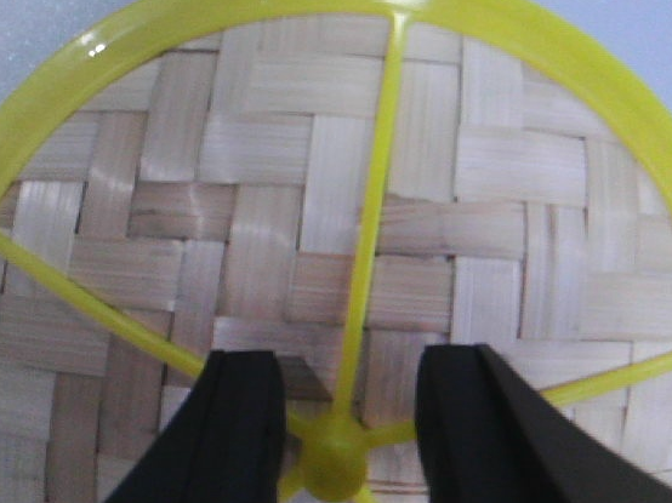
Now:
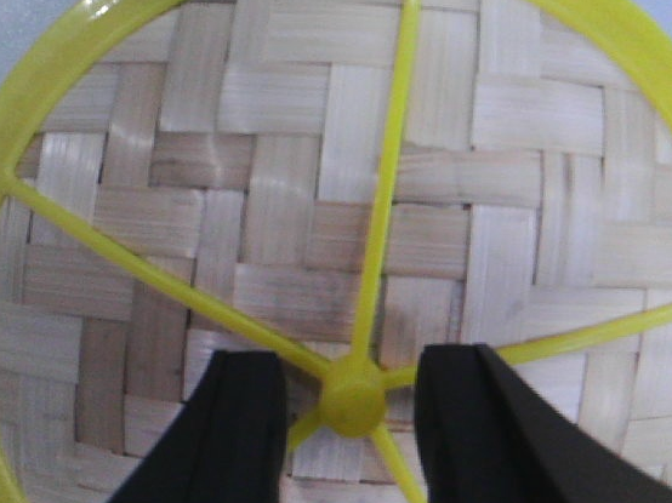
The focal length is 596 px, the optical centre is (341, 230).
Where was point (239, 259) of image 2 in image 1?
[218, 312]
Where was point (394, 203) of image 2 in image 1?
[377, 254]
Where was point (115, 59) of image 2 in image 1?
[96, 108]
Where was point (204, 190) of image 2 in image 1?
[184, 241]
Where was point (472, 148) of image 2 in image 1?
[455, 199]
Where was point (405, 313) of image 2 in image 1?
[389, 368]
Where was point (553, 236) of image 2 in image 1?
[538, 288]
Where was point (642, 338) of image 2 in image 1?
[629, 392]
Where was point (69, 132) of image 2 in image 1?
[47, 181]
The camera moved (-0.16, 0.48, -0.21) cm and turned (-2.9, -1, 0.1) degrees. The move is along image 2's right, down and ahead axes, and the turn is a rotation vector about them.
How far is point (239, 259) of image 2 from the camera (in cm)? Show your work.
Match in image 1: (218, 312)
Lens distortion: small
With the camera's turn undone = (218, 312) rotated by (2.9, 1, -0.1) degrees = (230, 281)
Parallax in y = 281 - 259 = 22 px
Pixels from centre = 281 - 230 = 51 px
Depth = (focal length * move down - pixels from centre * move ahead) / parallax = (596 * 0.48 - 51 * (-0.21)) / 22 = (286.08 - (-10.71)) / 22 = 296.79 / 22 = 13.5 cm
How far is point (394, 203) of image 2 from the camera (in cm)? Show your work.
Match in image 1: (377, 254)
Lens distortion: small
With the camera's turn undone = (377, 254) rotated by (2.9, 1, -0.1) degrees = (387, 224)
Parallax in y = 224 - 203 = 21 px
Pixels from centre = 224 - 230 = -6 px
Depth = (focal length * move down - pixels from centre * move ahead) / parallax = (596 * 0.48 - (-6) * (-0.21)) / 21 = (286.08 - 1.26) / 21 = 284.82 / 21 = 13.6 cm
